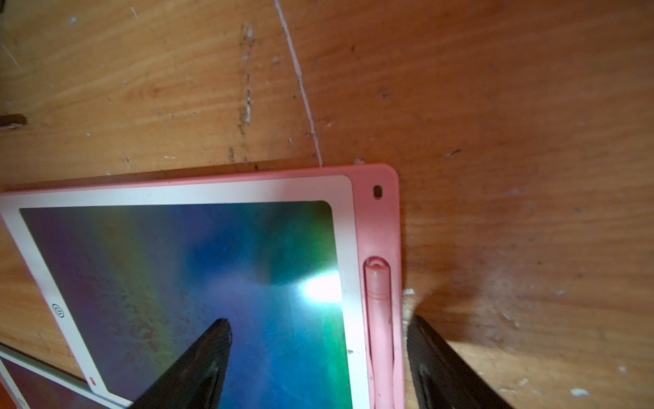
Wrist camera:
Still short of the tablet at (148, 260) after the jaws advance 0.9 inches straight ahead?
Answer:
yes
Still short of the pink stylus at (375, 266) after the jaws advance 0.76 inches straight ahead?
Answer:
no
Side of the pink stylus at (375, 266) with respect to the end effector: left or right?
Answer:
right
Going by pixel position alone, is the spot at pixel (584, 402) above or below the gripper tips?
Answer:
below
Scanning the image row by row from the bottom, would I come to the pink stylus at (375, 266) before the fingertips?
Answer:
no
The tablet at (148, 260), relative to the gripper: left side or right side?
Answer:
left
